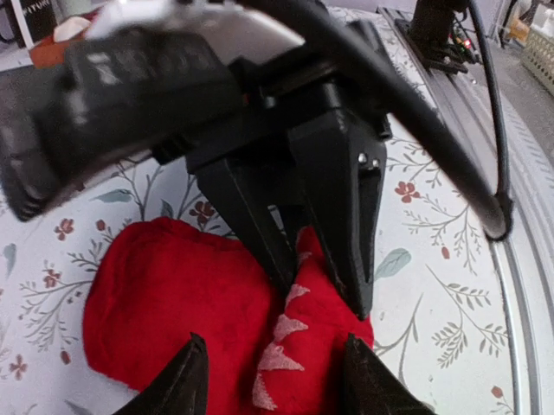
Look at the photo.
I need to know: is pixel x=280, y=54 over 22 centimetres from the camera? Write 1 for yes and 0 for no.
0
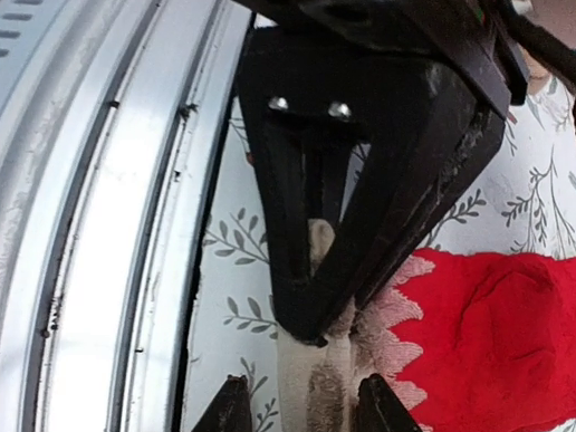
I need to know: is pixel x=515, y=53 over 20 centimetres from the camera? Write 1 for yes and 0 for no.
0
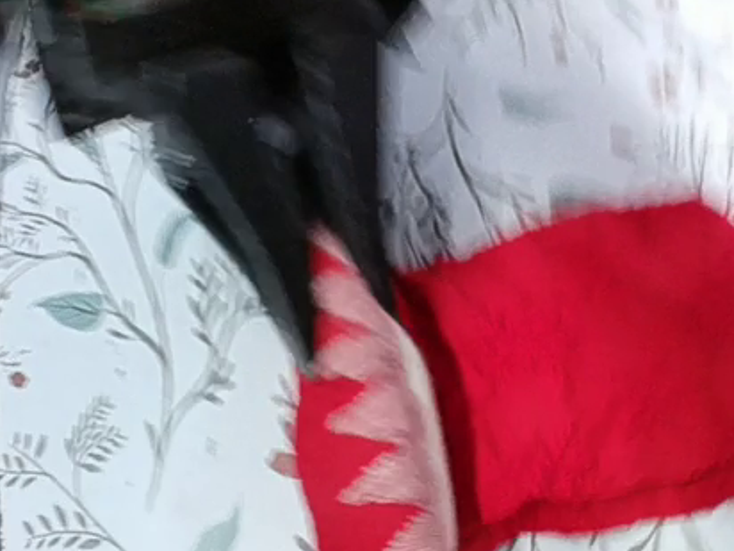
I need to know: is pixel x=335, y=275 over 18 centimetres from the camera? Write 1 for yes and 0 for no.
0
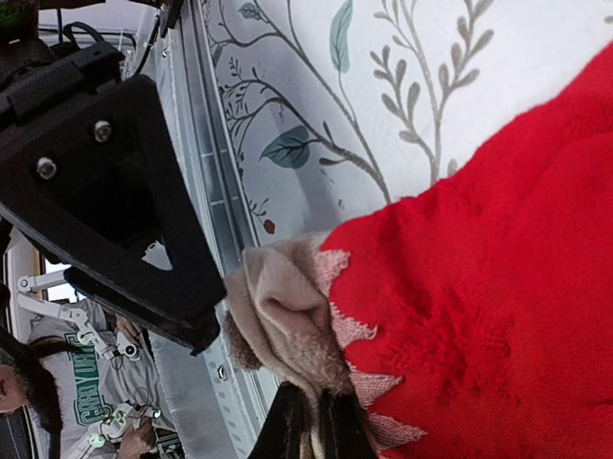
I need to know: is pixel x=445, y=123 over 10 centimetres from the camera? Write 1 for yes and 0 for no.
0
